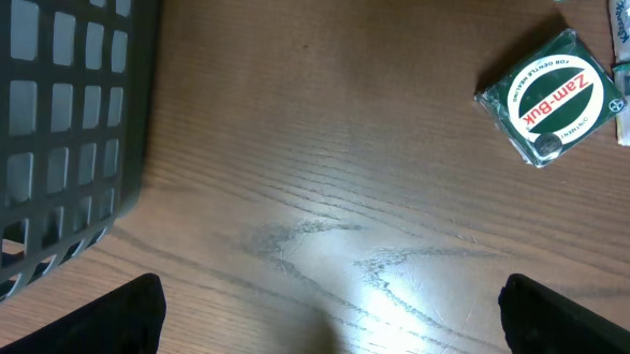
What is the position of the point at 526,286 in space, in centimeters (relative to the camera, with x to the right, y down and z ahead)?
(5.1, 2.7, 8.2)

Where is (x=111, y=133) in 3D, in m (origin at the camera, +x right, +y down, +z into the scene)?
(-0.140, -0.030, 0.243)

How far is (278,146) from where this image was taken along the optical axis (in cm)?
27.8

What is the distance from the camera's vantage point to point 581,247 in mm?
243

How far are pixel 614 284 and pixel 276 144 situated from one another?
10.67 inches

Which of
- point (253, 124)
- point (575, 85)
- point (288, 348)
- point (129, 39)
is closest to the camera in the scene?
point (575, 85)

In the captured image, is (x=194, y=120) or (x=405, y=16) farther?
(x=194, y=120)

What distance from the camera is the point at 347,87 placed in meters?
0.26

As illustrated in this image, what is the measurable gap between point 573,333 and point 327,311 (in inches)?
9.75

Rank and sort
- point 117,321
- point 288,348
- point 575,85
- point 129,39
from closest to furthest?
point 117,321 < point 575,85 < point 129,39 < point 288,348

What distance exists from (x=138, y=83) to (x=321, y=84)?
13.8 cm

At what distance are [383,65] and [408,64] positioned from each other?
0.057ft

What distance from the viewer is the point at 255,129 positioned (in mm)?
279

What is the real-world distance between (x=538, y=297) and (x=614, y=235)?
228 mm

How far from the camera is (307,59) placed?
260mm

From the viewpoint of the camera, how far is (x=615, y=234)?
9.32 inches

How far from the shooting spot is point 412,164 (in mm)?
258

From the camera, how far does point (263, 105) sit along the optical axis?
27.4 centimetres

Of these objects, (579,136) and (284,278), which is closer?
(579,136)

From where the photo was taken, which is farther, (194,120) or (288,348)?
(288,348)

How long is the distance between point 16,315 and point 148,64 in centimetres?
30.7

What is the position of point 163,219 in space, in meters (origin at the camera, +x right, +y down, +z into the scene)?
(-0.133, 0.037, 0.312)

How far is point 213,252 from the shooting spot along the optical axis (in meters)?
0.31
